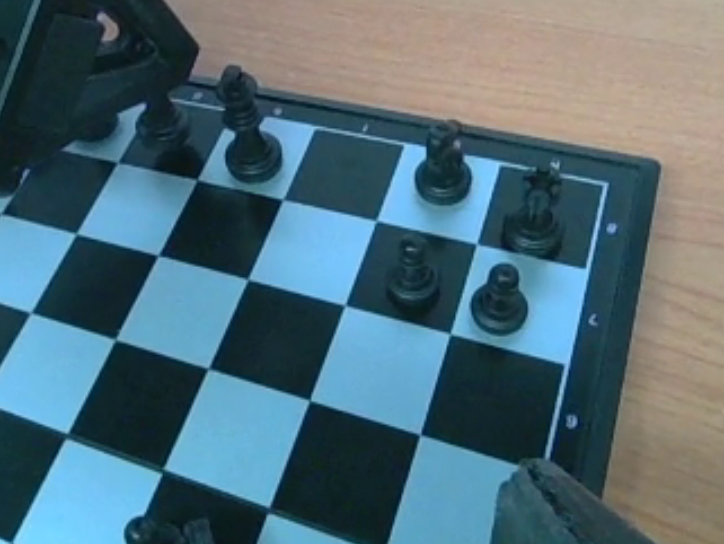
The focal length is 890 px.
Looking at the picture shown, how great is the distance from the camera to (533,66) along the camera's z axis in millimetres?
335

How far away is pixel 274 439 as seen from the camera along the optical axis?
248 mm

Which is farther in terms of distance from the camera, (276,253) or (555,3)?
(555,3)

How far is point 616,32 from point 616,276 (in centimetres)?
11.8

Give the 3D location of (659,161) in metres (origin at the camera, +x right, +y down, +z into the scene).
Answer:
(0.092, -0.035, 0.291)

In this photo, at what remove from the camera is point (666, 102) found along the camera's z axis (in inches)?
12.67

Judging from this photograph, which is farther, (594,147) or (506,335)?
(594,147)

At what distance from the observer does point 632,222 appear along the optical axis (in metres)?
0.28

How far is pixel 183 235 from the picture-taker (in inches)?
11.20

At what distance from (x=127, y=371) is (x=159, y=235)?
0.05 meters

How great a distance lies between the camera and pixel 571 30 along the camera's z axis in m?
0.34

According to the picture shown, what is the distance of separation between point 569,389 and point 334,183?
9.6 cm

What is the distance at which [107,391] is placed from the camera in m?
0.26

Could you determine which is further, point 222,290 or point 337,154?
point 337,154

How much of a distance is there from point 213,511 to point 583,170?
154 mm

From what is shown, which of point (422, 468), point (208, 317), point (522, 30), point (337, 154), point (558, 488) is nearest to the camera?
point (558, 488)

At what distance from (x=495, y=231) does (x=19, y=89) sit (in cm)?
15.4

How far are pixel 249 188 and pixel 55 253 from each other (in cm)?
6.8

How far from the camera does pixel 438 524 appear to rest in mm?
235

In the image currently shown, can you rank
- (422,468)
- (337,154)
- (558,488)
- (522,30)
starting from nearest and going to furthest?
(558,488) < (422,468) < (337,154) < (522,30)

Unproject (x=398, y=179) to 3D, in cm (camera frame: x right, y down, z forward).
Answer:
(1.1, -3.0, 29.1)

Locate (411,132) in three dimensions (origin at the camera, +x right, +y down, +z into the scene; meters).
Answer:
(0.016, -0.047, 0.301)

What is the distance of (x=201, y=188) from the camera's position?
29.4cm
